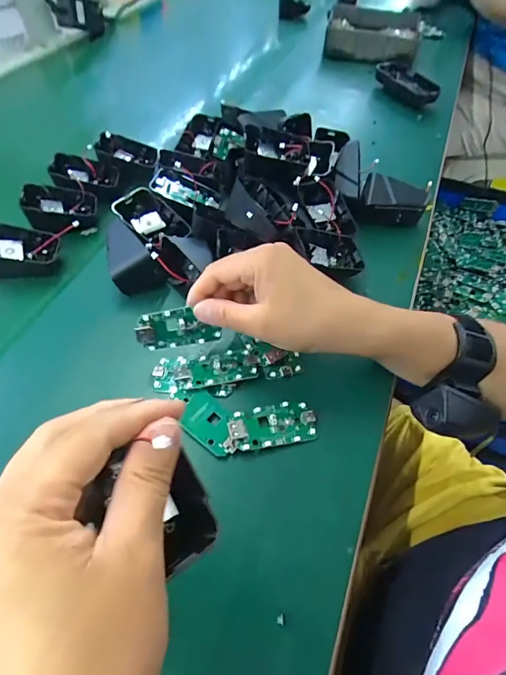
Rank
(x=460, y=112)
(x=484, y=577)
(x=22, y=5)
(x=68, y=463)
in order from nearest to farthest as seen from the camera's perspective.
(x=68, y=463)
(x=484, y=577)
(x=22, y=5)
(x=460, y=112)

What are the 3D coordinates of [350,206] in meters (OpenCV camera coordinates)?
(0.101, -0.136, 0.415)

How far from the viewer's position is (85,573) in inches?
4.48

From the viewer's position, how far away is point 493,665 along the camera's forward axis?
0.590 feet

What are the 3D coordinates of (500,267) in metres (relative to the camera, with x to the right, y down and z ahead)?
(0.406, -0.115, 0.659)

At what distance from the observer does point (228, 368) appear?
0.31 meters

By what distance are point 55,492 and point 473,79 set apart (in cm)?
109.3

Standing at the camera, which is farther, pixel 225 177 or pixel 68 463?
pixel 225 177

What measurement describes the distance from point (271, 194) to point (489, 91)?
88.8 cm

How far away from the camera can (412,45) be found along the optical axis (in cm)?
73.4

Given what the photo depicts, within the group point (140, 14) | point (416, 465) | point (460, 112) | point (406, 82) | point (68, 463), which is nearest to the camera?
point (68, 463)

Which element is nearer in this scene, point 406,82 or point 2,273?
point 2,273

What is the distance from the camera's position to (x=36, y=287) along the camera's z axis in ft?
1.28

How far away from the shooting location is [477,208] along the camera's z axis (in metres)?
0.77

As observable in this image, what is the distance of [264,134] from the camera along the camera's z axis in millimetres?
403

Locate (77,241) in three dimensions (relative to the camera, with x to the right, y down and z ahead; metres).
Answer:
(-0.182, -0.100, 0.416)

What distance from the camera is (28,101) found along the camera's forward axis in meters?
0.75

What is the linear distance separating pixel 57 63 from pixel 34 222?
1.768 feet

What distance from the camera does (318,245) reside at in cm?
37.6

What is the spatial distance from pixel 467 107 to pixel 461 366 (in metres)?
0.89

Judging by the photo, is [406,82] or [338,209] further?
[406,82]

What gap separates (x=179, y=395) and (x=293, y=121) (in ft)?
1.13

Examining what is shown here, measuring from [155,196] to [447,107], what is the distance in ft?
1.65
